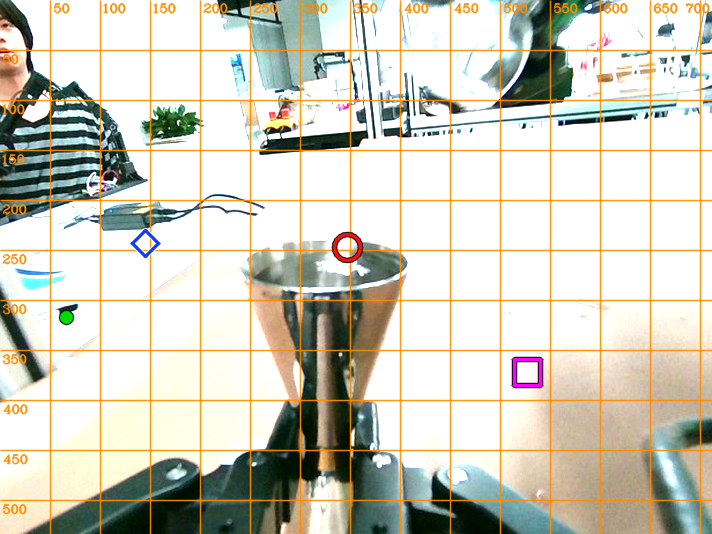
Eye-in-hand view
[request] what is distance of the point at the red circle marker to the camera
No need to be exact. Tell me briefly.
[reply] Somewhere near 14 cm.
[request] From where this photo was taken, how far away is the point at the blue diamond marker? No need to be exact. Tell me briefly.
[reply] Around 74 cm.
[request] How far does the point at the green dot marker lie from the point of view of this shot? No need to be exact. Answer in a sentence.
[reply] It's about 50 cm away.
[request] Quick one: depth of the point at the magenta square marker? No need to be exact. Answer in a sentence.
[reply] It's about 31 cm away.
